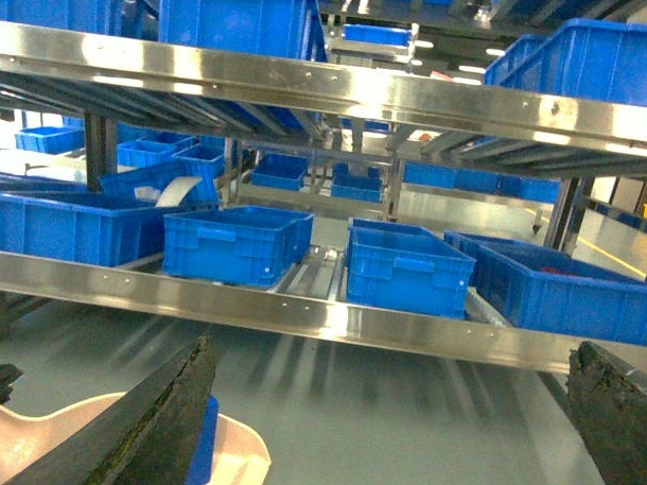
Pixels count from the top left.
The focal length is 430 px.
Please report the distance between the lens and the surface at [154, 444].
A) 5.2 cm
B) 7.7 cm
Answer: B) 7.7 cm
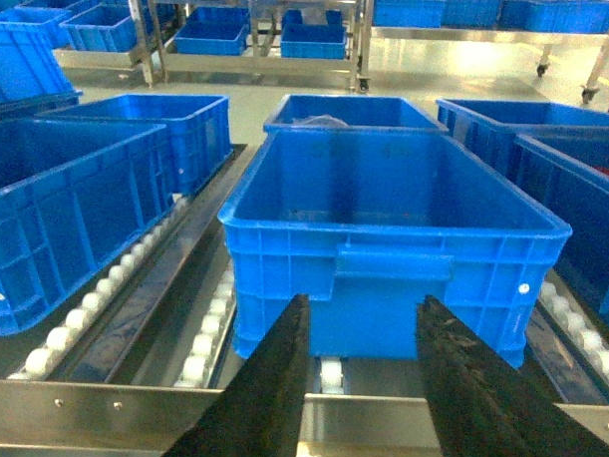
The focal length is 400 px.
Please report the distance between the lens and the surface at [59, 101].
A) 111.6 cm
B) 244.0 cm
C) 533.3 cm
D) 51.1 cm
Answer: A) 111.6 cm
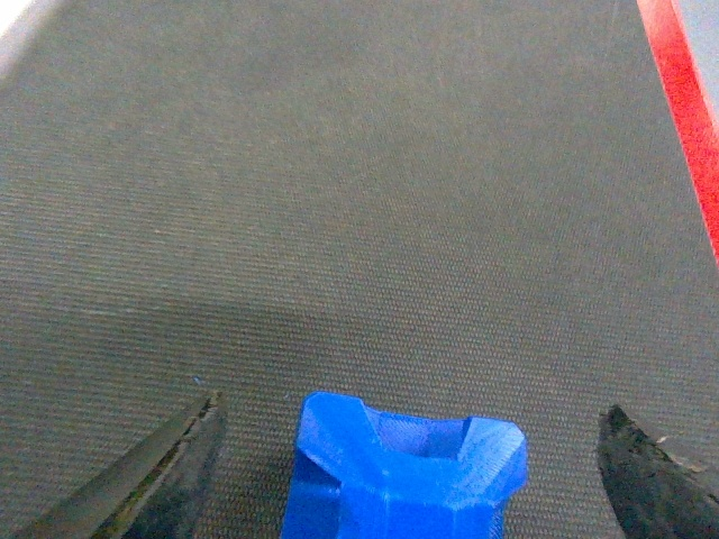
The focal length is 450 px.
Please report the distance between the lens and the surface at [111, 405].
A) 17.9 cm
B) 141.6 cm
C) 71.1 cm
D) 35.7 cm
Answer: A) 17.9 cm
